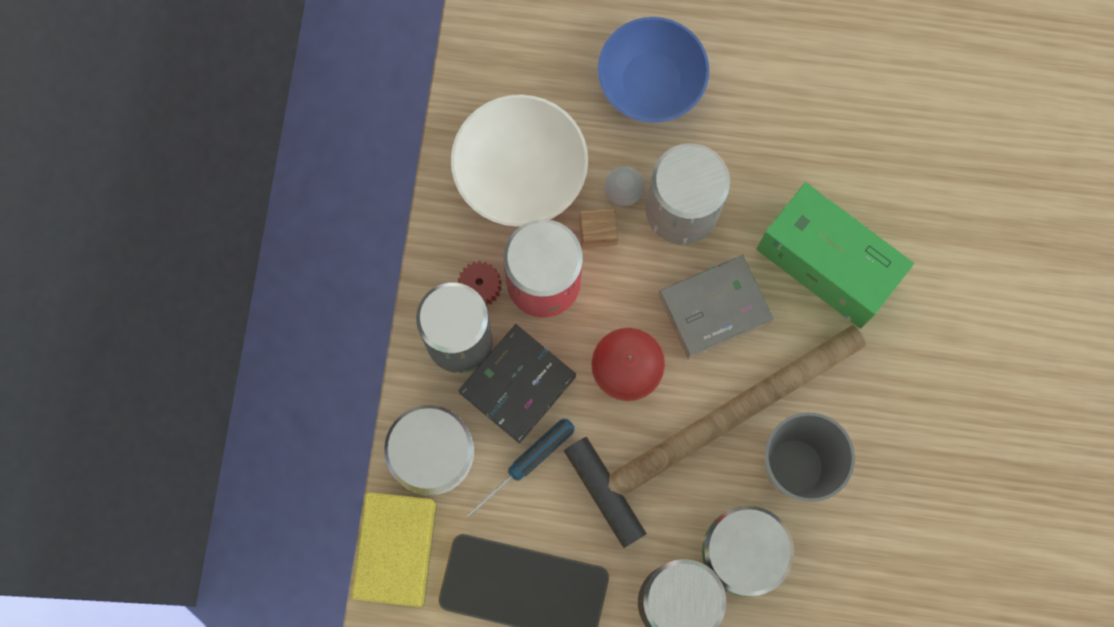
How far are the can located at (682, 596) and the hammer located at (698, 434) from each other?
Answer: Estimated: 0.18 meters.
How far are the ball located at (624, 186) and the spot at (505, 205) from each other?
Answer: Estimated: 0.12 meters.
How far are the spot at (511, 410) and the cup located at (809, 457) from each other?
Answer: Estimated: 0.30 meters.
